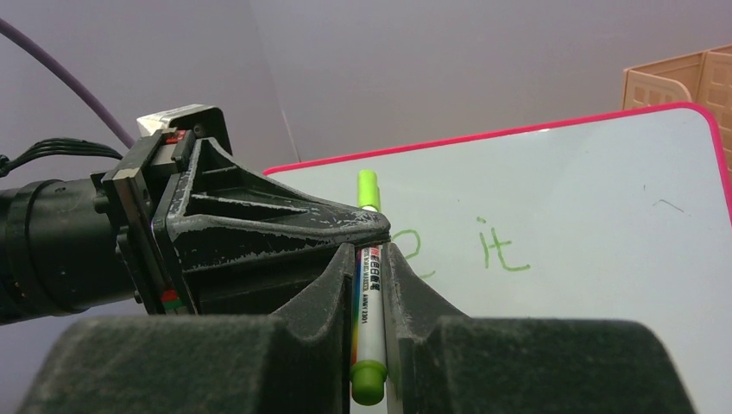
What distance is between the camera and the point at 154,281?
0.463 feet

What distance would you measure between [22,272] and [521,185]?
33.4 centimetres

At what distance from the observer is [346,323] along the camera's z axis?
0.095 meters

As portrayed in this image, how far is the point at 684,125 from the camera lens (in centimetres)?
31.3

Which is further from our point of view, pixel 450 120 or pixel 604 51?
pixel 450 120

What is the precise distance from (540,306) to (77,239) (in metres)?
0.322

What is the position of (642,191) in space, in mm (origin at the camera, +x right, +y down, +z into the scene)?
(228, -18, 313)

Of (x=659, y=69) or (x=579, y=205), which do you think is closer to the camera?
(x=579, y=205)

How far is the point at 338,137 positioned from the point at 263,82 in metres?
0.205

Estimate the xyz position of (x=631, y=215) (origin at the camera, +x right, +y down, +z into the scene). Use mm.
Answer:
(218, 1, 313)

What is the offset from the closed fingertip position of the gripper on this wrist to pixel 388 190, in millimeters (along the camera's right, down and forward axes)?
(17, -38, 212)

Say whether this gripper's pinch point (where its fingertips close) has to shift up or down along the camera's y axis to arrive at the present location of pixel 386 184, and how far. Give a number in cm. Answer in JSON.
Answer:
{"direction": "up", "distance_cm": 4.4}

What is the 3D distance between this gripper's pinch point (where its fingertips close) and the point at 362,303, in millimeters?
39

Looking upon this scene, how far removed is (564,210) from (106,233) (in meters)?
0.326

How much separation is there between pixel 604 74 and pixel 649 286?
380 mm

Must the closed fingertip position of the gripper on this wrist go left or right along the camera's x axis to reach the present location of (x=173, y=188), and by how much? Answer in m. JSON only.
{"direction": "left", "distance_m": 0.080}

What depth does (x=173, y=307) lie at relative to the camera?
0.144m

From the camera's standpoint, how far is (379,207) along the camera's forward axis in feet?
0.623

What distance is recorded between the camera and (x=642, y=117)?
1.053 feet

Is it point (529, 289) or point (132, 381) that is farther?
point (529, 289)

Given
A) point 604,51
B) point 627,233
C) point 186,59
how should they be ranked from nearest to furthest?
1. point 627,233
2. point 604,51
3. point 186,59

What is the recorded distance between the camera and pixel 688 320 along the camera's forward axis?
29.6cm

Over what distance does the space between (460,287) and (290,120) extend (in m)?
0.693

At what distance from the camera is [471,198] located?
0.344 metres

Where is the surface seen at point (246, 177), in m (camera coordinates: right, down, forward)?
(-0.063, -0.018, 0.185)

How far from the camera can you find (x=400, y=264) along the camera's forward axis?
0.118 metres

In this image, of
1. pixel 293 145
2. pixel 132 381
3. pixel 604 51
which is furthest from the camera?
pixel 293 145
